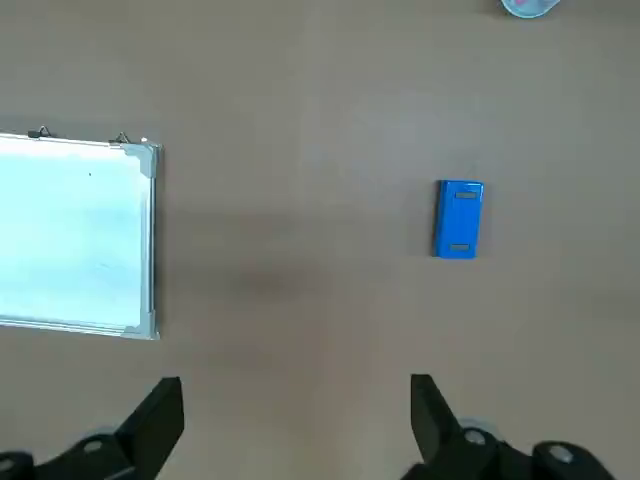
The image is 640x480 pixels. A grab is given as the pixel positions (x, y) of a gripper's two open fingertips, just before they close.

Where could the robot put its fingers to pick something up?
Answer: [[424, 217], [486, 218]]

